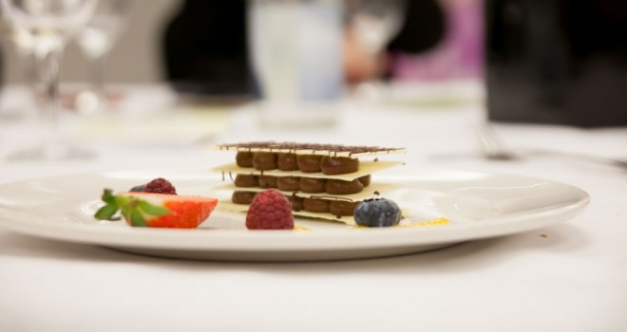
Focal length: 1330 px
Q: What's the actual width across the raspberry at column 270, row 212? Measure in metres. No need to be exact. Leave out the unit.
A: 0.02
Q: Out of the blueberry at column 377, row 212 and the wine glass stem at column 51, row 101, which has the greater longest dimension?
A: wine glass stem
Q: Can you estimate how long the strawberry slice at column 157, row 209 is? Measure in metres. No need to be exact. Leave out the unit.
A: 0.05
